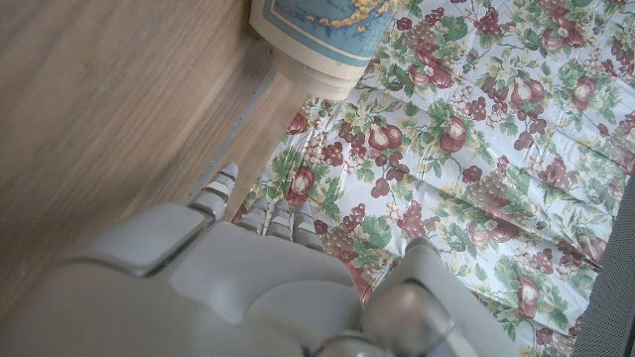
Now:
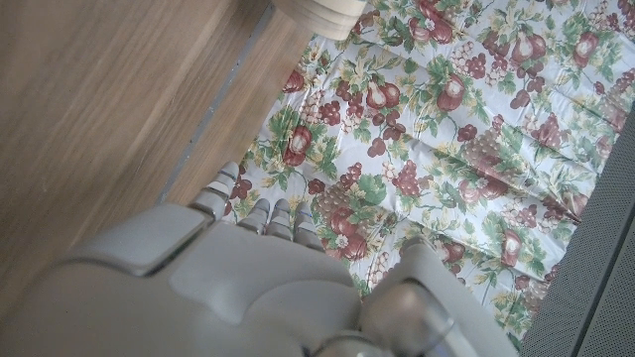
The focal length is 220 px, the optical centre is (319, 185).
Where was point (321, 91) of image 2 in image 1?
[324, 133]
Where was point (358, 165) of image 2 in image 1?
[362, 206]
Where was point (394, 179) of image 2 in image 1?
[399, 221]
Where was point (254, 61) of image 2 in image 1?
[258, 112]
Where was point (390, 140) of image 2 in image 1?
[393, 180]
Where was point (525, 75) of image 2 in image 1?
[526, 118]
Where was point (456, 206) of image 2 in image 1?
[466, 250]
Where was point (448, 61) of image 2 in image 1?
[449, 105]
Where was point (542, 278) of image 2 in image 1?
[566, 331]
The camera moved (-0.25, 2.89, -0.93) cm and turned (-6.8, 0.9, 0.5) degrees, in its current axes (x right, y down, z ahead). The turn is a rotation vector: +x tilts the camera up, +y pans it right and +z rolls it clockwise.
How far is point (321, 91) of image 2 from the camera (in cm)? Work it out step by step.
Same point in image 1: (324, 133)
Lens distortion: small, but non-square pixels can throw off triangulation
Estimated depth ≈ 55.3 cm
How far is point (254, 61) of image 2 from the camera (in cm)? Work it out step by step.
Same point in image 1: (258, 112)
Lens distortion: small, but non-square pixels can throw off triangulation
Estimated depth ≈ 31.8 cm
